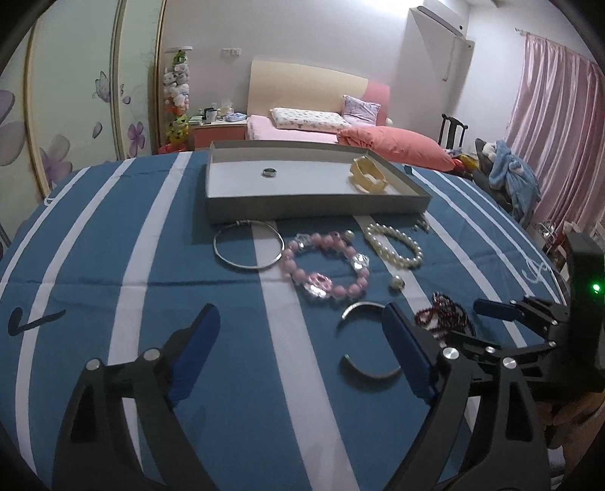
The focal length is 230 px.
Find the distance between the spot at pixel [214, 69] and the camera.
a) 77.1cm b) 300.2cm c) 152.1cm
c) 152.1cm

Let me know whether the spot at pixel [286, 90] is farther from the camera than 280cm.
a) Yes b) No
b) No

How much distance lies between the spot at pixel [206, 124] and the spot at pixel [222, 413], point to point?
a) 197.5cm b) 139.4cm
a) 197.5cm

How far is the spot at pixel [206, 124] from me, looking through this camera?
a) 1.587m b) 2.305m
a) 1.587m

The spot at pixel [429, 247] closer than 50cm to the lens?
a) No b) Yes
b) Yes

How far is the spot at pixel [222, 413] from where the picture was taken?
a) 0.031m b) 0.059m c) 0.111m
c) 0.111m

